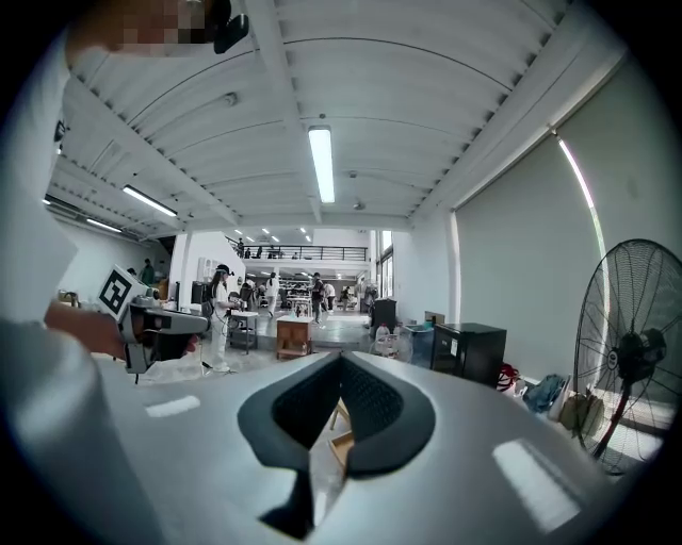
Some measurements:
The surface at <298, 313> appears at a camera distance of 3.2 metres.
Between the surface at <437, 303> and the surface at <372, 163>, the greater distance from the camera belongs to the surface at <437, 303>.
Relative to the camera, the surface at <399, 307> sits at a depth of 4.0 metres.
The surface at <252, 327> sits 3.0 metres from the camera.
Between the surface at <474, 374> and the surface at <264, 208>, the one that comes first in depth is the surface at <474, 374>.
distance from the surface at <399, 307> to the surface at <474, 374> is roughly 3.3 metres
